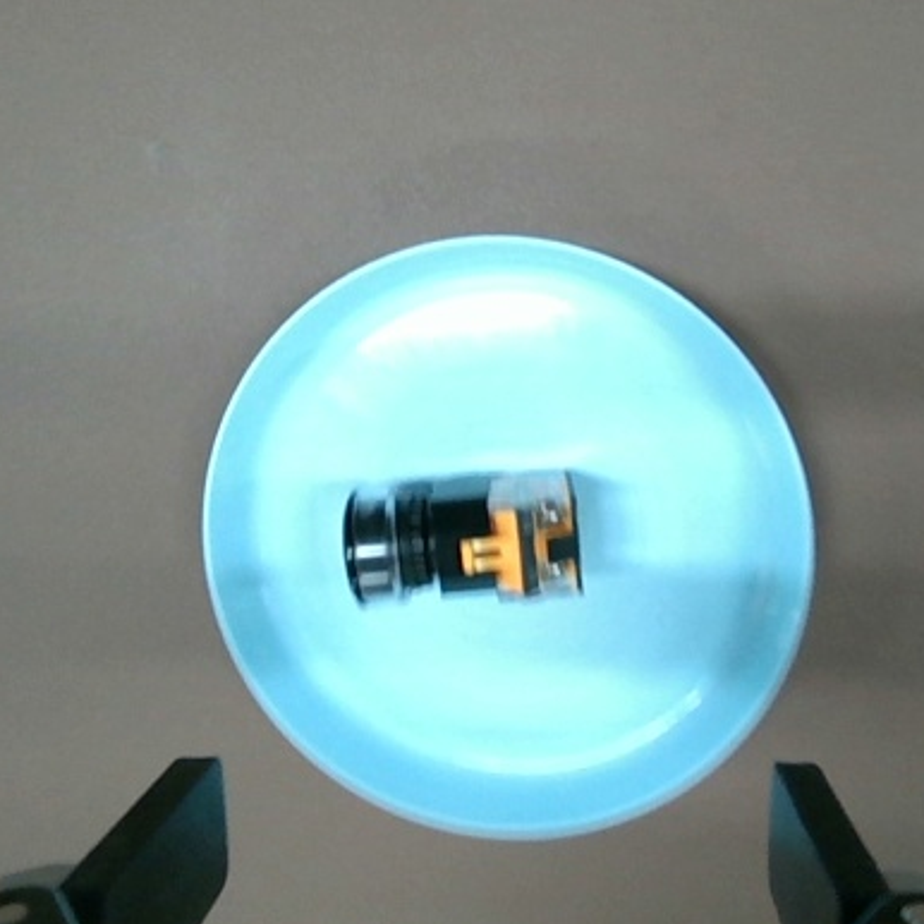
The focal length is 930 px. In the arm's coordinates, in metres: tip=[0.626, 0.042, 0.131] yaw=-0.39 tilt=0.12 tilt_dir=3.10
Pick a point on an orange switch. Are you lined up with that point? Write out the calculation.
Orange switch: pixel (470, 544)
Spot straight below the gripper: (567, 609)
Gap right in the picture ≈ -0.023 m
Gap up in the picture ≈ 0.028 m
Picture right, in the arm's axes = (cos(yaw), sin(yaw)) = (cos(-0.39), sin(-0.39)) = (0.925, -0.380)
Picture up, in the arm's axes = (-sin(yaw), cos(yaw)) = (0.380, 0.925)
Move = gap right · picture right + gap up · picture up = -0.023 · (0.925, -0.380) + 0.028 · (0.380, 0.925) = (-0.011, 0.035) m
New position = tip + move = (0.626, 0.042) + (-0.011, 0.035) = (0.615, 0.077) m
Length of the move = √((-0.011)² + 0.035²) = 0.037 m
Lined up (within 0.02 m)? 0.037 ≥ 0.02, so no
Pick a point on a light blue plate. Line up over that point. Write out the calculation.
Light blue plate: pixel (501, 321)
Spot straight below the gripper: (567, 609)
Gap right in the picture ≈ -0.018 m
Gap up in the picture ≈ 0.090 m
Picture right, in the arm's axes = (cos(yaw), sin(yaw)) = (cos(-0.39), sin(-0.39)) = (0.925, -0.380)
Picture up, in the arm's axes = (-sin(yaw), cos(yaw)) = (0.380, 0.925)
Move = gap right · picture right + gap up · picture up = -0.018 · (0.925, -0.380) + 0.090 · (0.380, 0.925) = (0.018, 0.090) m
New position = tip + move = (0.626, 0.042) + (0.018, 0.090) = (0.644, 0.132) m
Length of the move = √(0.018² + 0.090²) = 0.092 m
Lined up before the move (within 0.02 m)? 0.092 ≥ 0.02, so no
